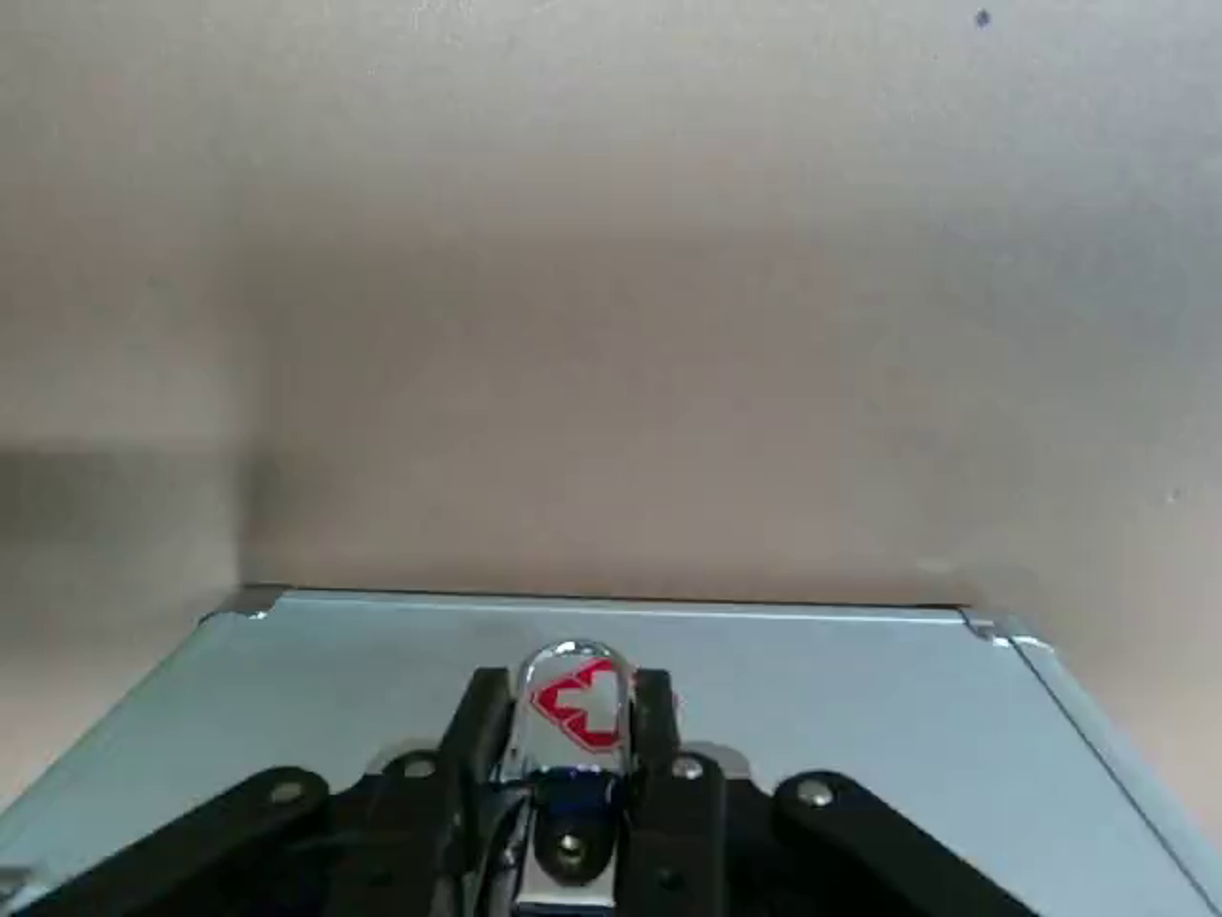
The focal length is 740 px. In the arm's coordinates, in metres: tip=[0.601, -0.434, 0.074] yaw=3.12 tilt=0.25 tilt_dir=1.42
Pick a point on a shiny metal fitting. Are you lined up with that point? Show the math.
Shiny metal fitting: pixel (579, 705)
Spot straight below the gripper: (575, 709)
Offset right in the image ≈ -0.001 m
Offset up in the image ≈ -0.008 m
Image right, in the arm's axes = (cos(yaw), sin(yaw)) = (cos(3.12), sin(3.12)) = (-1.000, 0.022)
Image up, in the arm's axes = (-sin(yaw), cos(yaw)) = (-0.022, -1.000)
Move = offset right × image right + offset up × image up = -0.001 × (-1.000, 0.022) + (-0.008) × (-0.022, -1.000) = (0.001, 0.008) m
Target = tip + move = (0.601, -0.434) + (0.001, 0.008) = (0.602, -0.426) m
Distance to move = √(0.001² + 0.008²) = 0.008 m
Lined up (within 0.02 m)? 0.008 < 0.02, so yes
